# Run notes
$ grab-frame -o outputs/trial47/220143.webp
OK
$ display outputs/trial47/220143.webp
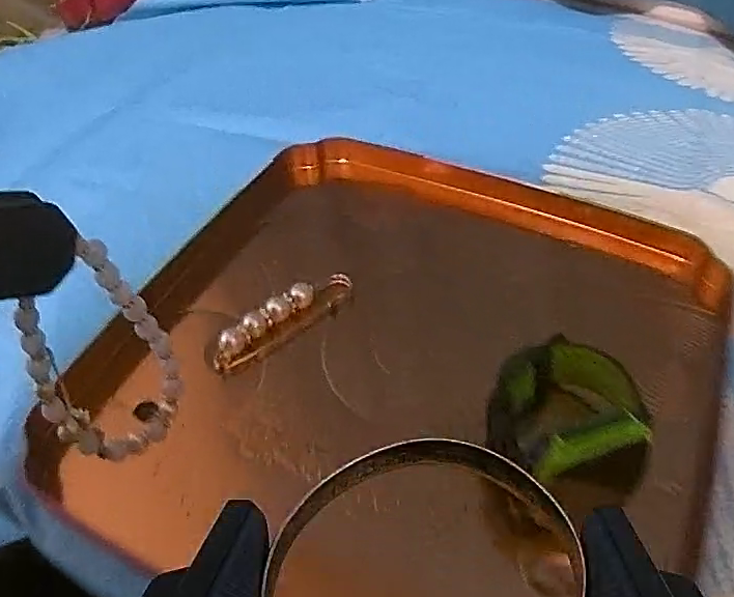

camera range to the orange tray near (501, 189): 13.2 in
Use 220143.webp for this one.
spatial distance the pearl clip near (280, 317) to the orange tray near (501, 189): 5.5 in
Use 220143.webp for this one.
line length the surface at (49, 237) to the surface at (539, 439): 5.9 in
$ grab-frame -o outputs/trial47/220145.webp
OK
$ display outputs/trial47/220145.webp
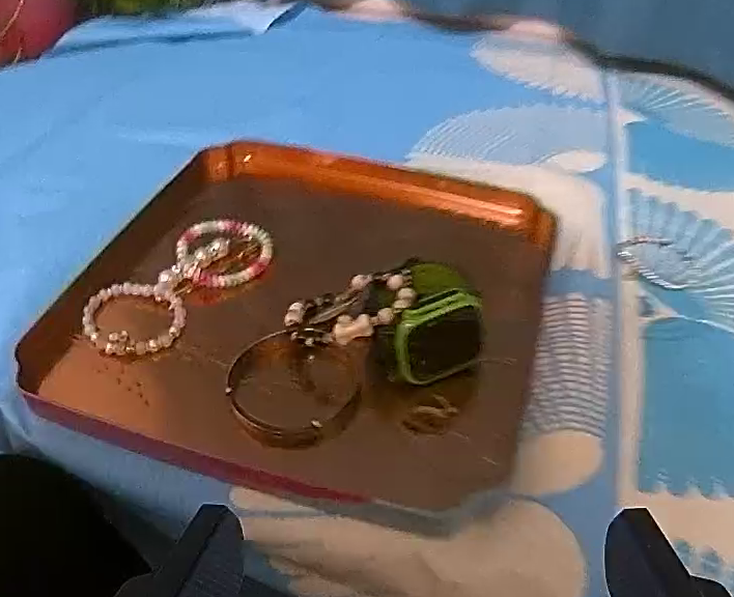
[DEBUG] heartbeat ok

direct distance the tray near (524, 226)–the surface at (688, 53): 16.3 in
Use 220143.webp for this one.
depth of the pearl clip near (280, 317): 11.0 in
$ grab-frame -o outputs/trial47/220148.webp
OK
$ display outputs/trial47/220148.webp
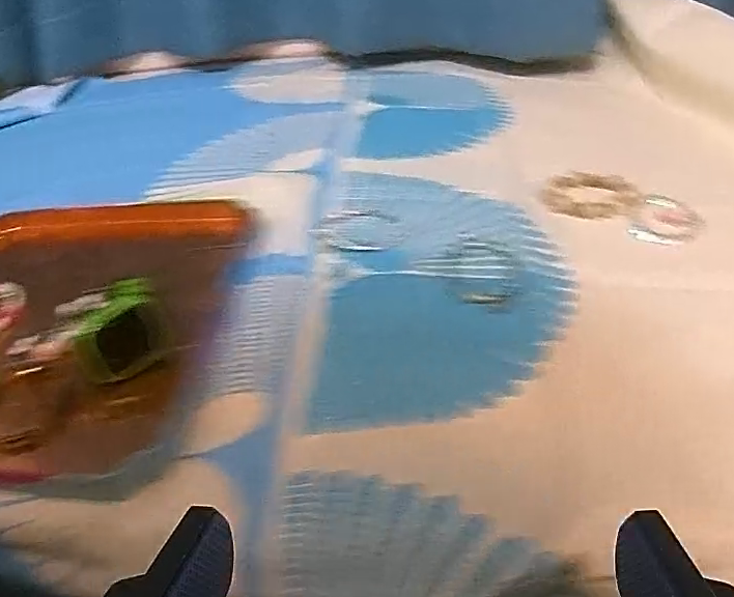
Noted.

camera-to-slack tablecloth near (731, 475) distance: 9.8 in
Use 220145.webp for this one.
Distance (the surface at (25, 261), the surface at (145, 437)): 7.4 in
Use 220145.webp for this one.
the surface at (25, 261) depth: 14.6 in
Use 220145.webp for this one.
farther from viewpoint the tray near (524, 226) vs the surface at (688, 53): The surface at (688, 53)
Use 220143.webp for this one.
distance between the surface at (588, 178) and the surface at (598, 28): 11.9 in
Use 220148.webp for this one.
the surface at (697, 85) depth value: 23.0 in
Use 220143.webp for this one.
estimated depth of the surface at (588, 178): 14.3 in
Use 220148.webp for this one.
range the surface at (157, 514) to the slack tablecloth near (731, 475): 10.2 in
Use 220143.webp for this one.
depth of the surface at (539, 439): 7.5 in
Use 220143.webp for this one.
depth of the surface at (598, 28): 22.3 in
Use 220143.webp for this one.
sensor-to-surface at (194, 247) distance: 12.0 in
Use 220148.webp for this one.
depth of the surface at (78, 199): 20.2 in
